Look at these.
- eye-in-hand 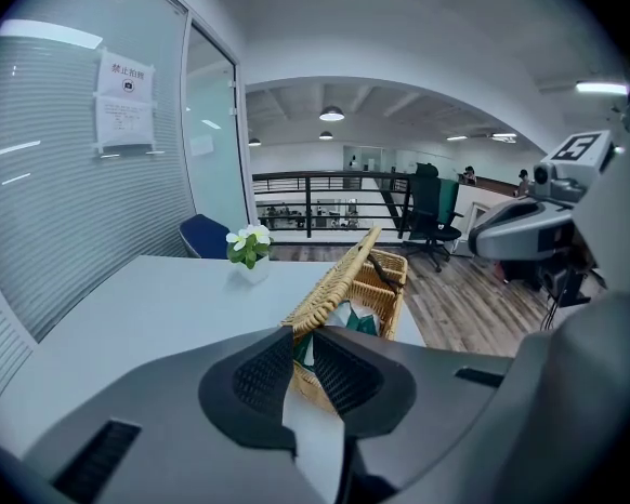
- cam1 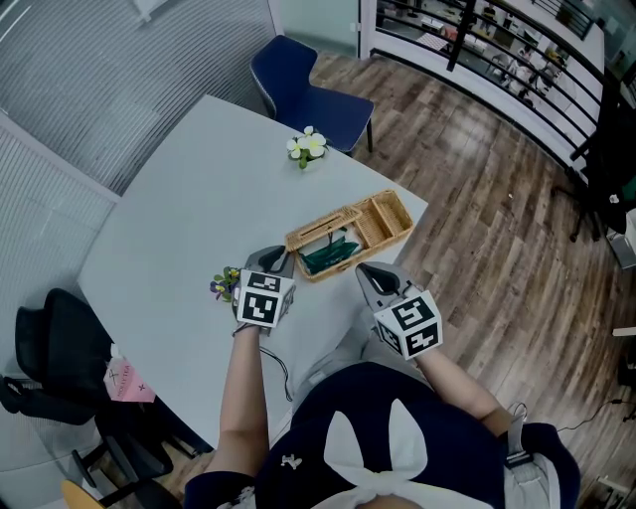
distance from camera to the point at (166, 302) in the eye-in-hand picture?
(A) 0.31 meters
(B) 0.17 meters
(A) 0.31 meters
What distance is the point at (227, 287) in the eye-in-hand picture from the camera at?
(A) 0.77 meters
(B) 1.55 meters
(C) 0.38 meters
(C) 0.38 meters
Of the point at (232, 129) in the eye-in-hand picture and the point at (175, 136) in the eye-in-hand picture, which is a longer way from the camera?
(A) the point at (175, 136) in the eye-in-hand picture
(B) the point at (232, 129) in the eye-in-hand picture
(B) the point at (232, 129) in the eye-in-hand picture
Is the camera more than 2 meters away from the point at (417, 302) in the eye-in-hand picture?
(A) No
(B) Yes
(A) No
